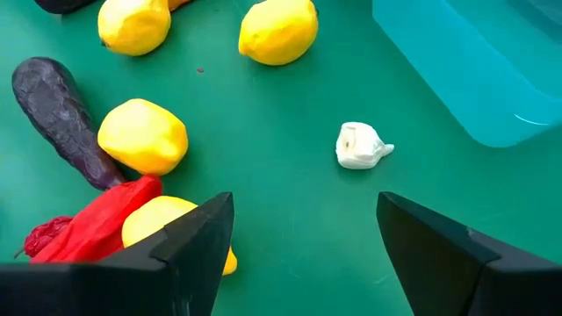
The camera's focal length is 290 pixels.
Is the garlic small enough across to fit a 4 inches opening? Return a boolean.
True
